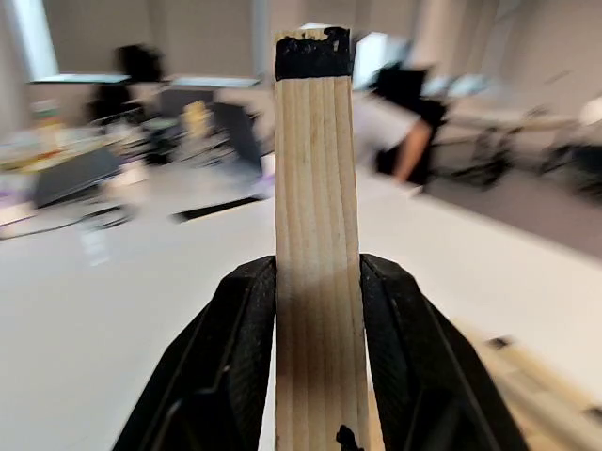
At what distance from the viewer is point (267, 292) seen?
0.085m

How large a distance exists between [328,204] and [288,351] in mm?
50

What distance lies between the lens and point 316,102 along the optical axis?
3.99 inches

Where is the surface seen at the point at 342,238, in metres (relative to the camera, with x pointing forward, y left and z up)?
(0.094, -0.011, 0.002)

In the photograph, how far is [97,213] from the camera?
0.659 meters

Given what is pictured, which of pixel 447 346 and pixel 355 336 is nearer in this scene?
pixel 447 346

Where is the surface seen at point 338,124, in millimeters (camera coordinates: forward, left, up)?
(100, -10, 42)

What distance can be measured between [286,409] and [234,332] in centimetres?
4.3

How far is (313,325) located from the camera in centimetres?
9.0

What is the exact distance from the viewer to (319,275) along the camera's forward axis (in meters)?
0.092

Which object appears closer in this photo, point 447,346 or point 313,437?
point 447,346

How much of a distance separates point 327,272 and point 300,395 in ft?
0.126

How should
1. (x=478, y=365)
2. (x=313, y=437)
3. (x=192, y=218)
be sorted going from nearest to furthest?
(x=478, y=365) < (x=313, y=437) < (x=192, y=218)

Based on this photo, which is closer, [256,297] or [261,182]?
[256,297]

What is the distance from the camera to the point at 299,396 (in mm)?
88

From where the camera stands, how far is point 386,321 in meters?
0.067

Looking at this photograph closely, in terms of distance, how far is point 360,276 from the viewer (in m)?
0.092

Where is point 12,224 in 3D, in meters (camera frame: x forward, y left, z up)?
(0.576, 0.606, 0.040)

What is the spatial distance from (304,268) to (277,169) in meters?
0.036

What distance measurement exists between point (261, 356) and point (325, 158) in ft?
0.217

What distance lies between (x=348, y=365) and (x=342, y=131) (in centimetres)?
7.8

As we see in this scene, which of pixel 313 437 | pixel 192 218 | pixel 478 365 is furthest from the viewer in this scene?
pixel 192 218

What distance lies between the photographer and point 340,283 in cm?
9.2
